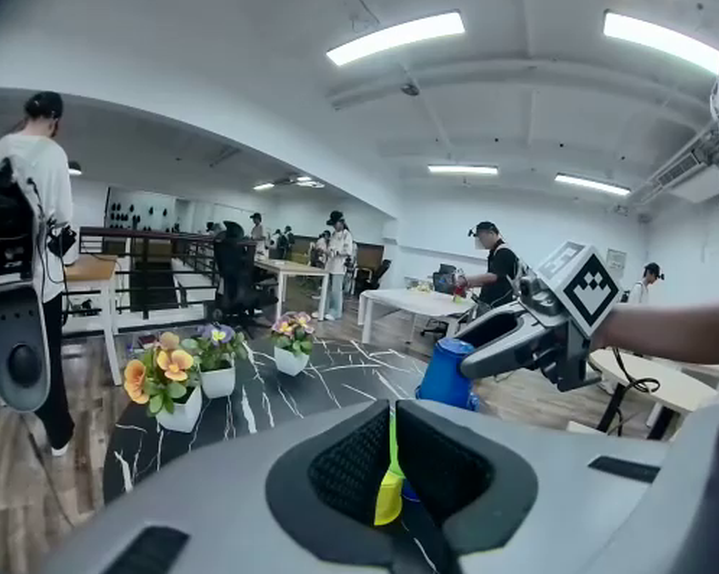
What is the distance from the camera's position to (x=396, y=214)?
16.532 feet

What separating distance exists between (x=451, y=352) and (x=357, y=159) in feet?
13.982

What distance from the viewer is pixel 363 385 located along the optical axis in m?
0.515

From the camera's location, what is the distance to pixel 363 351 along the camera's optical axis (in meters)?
0.719

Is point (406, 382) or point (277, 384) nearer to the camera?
point (277, 384)

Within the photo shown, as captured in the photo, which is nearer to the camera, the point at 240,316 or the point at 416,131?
the point at 240,316

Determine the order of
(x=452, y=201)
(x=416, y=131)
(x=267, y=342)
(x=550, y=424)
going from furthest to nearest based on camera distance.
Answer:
(x=452, y=201), (x=416, y=131), (x=550, y=424), (x=267, y=342)

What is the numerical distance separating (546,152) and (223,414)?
4.614 m

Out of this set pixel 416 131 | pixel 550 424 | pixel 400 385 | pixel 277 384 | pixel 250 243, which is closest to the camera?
pixel 277 384

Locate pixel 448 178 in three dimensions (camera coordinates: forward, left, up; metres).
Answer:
(4.279, -1.891, 2.429)

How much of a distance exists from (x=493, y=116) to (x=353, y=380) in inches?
145.60

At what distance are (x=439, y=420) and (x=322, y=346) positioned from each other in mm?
665

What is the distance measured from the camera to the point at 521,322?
19.7cm

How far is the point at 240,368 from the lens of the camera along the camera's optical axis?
1.638 feet

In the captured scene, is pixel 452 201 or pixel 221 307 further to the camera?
pixel 452 201

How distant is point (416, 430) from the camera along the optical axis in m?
0.082

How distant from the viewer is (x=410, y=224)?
4997mm

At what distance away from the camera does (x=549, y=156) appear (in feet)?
8.152

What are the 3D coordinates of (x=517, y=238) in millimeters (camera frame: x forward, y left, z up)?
(3645, -3119, 1007)

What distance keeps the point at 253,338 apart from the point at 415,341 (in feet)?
6.548

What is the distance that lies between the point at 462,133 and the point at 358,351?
389.5cm

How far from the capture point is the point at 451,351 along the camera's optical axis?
22.1 centimetres

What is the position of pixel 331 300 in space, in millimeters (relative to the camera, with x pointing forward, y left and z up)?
(3209, 415, -200)
